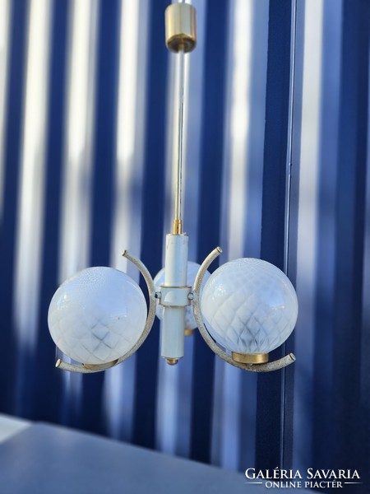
[request] Would the frosted glass globe at column 97, row 315 go between two walls 8.3 inches apart? Reply YES or NO.
[reply] YES
[request] How far apart are the chandelier arm at column 210, row 339 and the frosted glass globe at column 97, row 315 in real space, point to point? No need to be exact.
[reply] 7 inches
